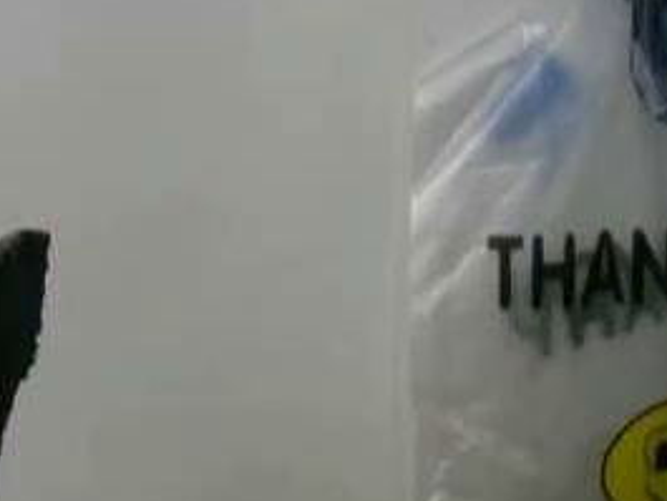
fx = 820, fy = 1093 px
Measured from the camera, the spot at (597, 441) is 44.6 centimetres away.
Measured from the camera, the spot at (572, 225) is 43.7 centimetres away.
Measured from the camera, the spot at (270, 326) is 43.8 centimetres away.
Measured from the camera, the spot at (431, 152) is 44.3 centimetres away.
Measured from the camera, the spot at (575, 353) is 44.0 centimetres away.
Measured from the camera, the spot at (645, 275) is 44.1 centimetres away.
